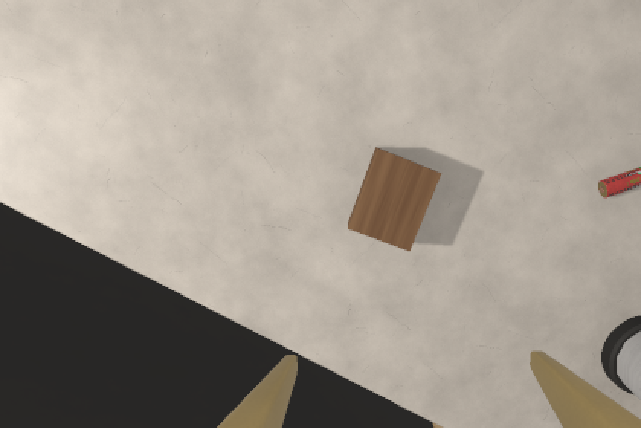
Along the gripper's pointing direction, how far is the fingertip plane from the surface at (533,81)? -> Close to 33.9 centimeters.
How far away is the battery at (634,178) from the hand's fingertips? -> Distance is 40.6 centimeters.
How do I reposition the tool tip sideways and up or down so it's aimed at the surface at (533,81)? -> That's 13.7 centimeters right and 11.4 centimeters up.
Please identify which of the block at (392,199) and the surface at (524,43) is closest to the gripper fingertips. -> The closer one is the block at (392,199).
